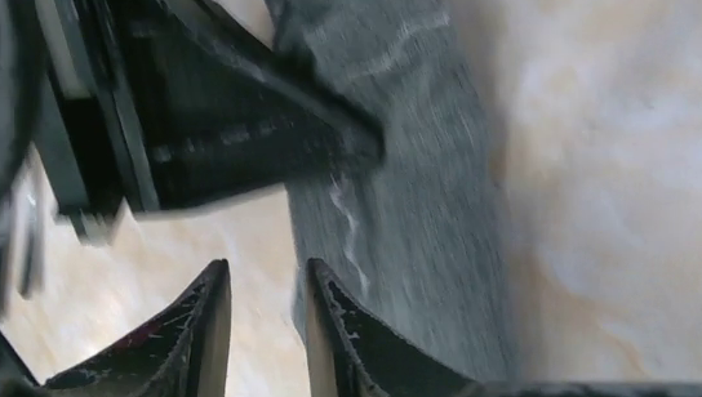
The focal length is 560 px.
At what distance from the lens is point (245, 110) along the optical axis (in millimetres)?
169

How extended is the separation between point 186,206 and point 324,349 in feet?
0.290

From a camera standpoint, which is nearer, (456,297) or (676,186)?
(676,186)

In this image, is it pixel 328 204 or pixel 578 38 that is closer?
pixel 578 38

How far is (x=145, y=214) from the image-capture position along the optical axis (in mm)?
173

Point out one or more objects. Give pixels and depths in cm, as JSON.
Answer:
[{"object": "napkin", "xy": [405, 203], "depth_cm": 19.5}]

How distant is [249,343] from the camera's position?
0.255 meters

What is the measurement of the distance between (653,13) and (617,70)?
0.018 meters

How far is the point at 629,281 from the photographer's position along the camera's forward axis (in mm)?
180

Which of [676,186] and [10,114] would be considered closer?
[10,114]

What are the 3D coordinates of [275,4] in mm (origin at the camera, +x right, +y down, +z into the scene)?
(-28, -70, 197)

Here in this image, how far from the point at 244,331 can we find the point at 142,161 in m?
0.120

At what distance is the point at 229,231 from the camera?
10.02 inches

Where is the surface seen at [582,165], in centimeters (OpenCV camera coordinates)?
(7.1, -1.0, 18.2)

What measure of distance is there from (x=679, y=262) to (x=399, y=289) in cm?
8.3

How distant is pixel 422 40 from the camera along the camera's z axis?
18.7 centimetres

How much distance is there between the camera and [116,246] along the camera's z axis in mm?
295

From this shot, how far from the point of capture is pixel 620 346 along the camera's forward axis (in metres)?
0.182
